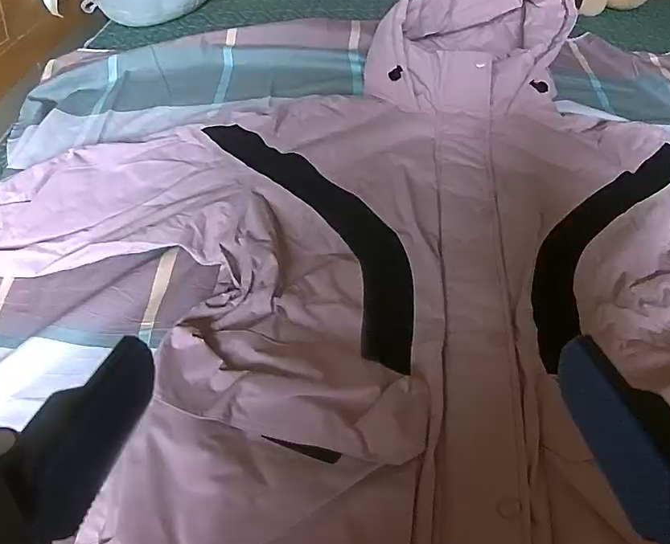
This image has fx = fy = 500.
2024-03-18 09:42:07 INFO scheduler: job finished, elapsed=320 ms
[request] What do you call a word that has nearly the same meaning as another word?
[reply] It is called a synonym.
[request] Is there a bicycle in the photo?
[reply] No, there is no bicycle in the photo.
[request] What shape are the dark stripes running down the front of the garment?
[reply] They are curved bands that bend as they run downward.
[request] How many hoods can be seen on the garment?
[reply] One hood
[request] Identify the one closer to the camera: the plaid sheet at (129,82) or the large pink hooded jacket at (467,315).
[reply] the large pink hooded jacket
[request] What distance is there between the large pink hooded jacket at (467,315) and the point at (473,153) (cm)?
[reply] 22.5 cm
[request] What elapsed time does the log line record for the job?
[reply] The log line records an elapsed time of 320 ms.
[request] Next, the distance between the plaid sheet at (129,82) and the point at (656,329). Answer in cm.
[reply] 75.9 cm
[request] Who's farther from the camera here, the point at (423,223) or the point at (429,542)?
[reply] the point at (423,223)
